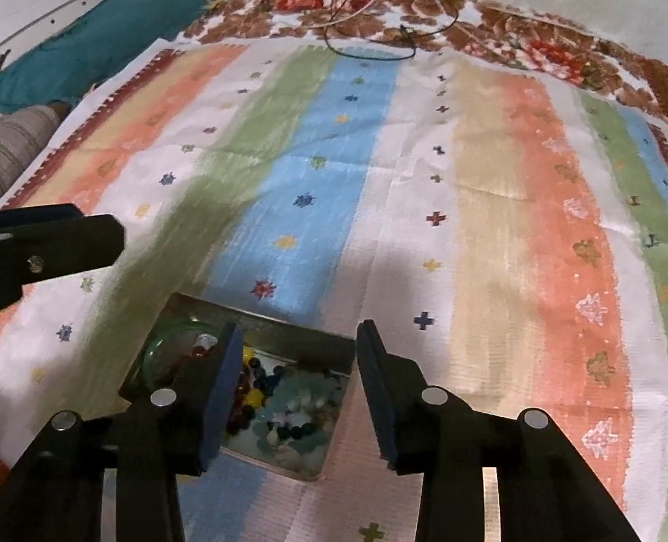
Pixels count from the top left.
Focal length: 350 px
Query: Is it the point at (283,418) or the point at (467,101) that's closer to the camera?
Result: point at (283,418)
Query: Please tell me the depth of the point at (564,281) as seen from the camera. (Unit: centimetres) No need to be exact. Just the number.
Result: 30
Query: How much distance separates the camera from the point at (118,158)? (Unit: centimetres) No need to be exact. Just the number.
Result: 43
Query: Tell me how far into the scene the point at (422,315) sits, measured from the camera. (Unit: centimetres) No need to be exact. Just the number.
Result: 28
